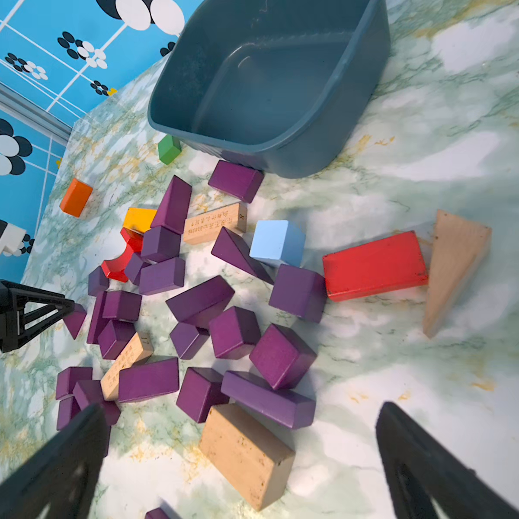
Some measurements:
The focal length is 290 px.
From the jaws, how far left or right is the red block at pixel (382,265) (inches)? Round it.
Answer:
Right 4 inches.
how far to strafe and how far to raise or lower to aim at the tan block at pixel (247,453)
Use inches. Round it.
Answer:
Right 0 inches, down 4 inches.
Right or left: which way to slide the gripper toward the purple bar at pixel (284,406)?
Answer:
Right.
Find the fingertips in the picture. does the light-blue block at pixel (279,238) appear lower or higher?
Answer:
In the picture, the light-blue block at pixel (279,238) appears higher than the fingertips.
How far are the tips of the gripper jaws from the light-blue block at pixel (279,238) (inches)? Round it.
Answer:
6 inches.
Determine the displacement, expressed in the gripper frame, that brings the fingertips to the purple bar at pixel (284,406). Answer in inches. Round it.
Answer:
Right 1 inch, down 3 inches, forward 2 inches.
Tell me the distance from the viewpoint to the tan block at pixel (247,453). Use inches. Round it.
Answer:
7 inches.
